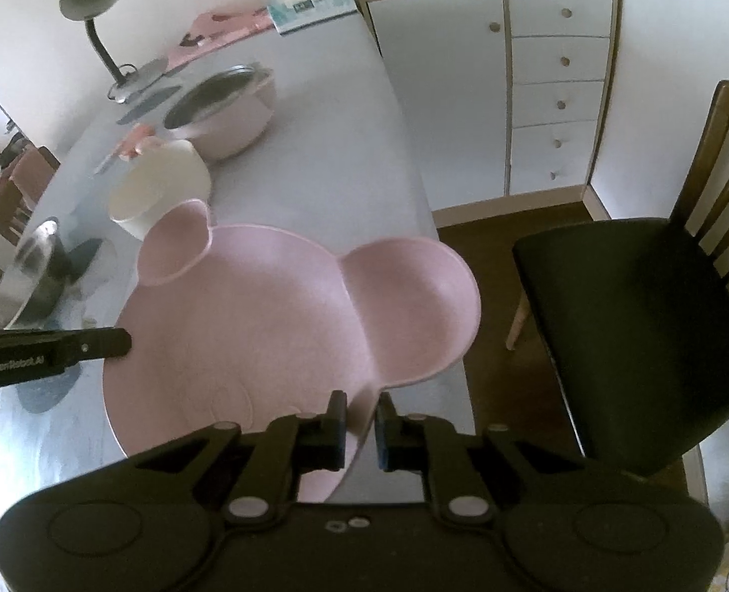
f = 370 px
Distance of pixel (516, 141) from the lens?
A. 0.921m
B. 0.612m
Answer:
A
What depth does the camera see pixel (249, 334) at?
A. 0.278m
B. 0.193m
Answer:
B
Estimate the distance from the camera to pixel (604, 272).
A. 0.539m
B. 1.178m
Answer:
A
What's farther from the viewpoint: pixel (608, 281) or pixel (499, 220)?
A. pixel (499, 220)
B. pixel (608, 281)
Answer:
A
Find the depth of pixel (410, 151).
A. 0.570m
B. 0.185m
C. 1.001m
D. 0.325m
Answer:
D
